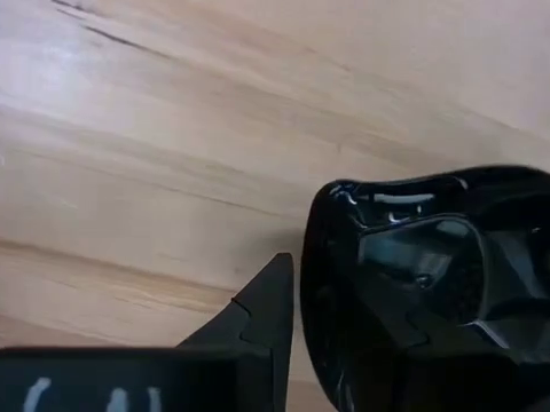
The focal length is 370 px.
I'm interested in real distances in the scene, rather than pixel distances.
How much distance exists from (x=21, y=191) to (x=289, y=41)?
0.084 metres

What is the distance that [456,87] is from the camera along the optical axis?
0.104 meters

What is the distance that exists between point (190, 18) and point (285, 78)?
0.091 feet

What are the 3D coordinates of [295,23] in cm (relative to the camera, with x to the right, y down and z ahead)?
(0.5, -4.7, 9.5)

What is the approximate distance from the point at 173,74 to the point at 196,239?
47 millimetres

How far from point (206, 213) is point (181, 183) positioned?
0.011m

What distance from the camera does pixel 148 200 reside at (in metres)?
0.108

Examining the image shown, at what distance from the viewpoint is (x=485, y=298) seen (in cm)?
12.2

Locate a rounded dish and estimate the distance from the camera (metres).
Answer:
(453, 269), 0.119 metres

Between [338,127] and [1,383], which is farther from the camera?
[338,127]

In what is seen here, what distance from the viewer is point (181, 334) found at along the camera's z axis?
0.407ft

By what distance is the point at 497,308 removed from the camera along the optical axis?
0.124m

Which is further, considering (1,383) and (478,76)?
(478,76)

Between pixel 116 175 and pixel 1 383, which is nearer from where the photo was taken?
pixel 1 383

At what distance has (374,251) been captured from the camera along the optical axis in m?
0.112

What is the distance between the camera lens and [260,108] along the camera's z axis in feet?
0.332

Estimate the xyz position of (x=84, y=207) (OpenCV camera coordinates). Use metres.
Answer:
(-0.054, 0.001, 0.107)

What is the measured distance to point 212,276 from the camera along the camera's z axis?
4.63 inches
